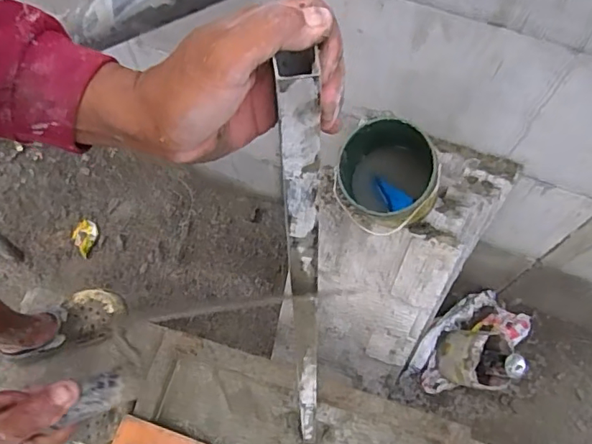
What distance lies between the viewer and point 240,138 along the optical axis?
374mm

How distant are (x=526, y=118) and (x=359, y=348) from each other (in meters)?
0.69

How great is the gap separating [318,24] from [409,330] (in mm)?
1029

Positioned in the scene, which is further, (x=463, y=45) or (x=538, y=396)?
(x=538, y=396)

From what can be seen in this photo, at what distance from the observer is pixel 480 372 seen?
57.11 inches

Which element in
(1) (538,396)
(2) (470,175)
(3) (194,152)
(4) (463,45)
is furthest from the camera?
(1) (538,396)

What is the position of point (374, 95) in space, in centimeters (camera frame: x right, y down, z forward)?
(15.9, -25.3, 105.8)

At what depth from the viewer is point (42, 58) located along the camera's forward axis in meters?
0.33

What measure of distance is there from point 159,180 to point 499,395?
51.25 inches

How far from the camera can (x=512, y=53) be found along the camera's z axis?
837 millimetres

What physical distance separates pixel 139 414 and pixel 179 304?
1.916 ft

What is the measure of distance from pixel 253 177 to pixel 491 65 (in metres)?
0.92

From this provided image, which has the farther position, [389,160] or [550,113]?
[389,160]

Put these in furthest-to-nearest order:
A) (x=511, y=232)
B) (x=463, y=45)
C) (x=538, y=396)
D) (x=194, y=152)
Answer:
1. (x=538, y=396)
2. (x=511, y=232)
3. (x=463, y=45)
4. (x=194, y=152)

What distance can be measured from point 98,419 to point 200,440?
0.732 ft

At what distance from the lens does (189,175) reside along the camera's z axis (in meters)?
1.80

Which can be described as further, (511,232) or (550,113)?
(511,232)

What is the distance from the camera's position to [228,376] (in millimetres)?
1173

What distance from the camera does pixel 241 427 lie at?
1.14m

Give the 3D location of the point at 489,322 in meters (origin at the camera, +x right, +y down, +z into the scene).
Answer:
(0.610, 0.316, 1.629)

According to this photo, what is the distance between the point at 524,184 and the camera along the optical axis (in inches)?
43.47

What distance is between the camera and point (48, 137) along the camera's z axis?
1.141ft

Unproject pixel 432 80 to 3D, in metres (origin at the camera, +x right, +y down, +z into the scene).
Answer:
(0.250, -0.259, 0.965)
